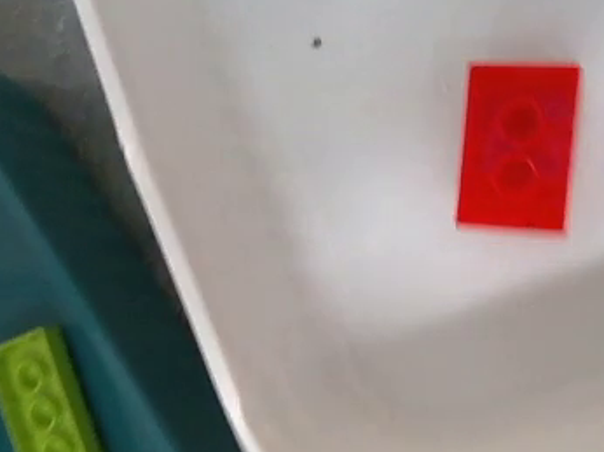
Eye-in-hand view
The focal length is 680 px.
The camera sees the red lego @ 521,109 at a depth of 19.4 centimeters.
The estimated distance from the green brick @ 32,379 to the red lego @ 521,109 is 21.1 centimeters.
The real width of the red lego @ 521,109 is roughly 3.0 centimeters.
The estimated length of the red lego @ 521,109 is 4.5 centimeters.
